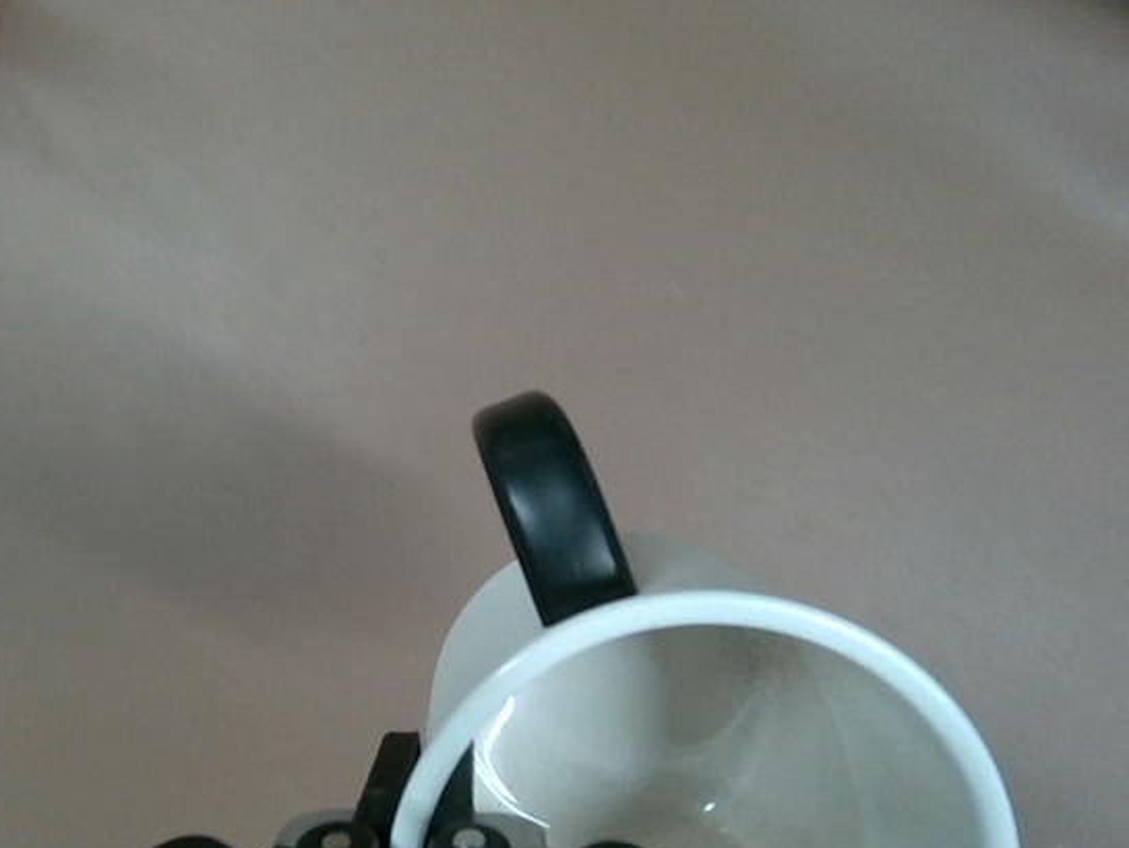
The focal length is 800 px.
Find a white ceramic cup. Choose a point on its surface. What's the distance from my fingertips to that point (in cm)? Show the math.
Where the fingertips would meet: pixel (423, 808), depth ≈ 16.4 cm
White ceramic cup: pixel (699, 718), depth ≈ 18.0 cm
Forward = object depth - fingertip depth = 18.0 - 16.4 = 1.6 cm
Right of the fingertips ≈ 6.1 cm
Down from the fingertips ≈ -1.4 cm
Straight-line distance = sqrt(forward^2 + right^2 + down^2) = sqrt(1.6^2 + 6.1^2 + (-1.4)^2) = 6.5 cm
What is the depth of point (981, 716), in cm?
39.6
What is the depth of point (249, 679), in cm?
41.1
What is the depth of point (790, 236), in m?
0.393
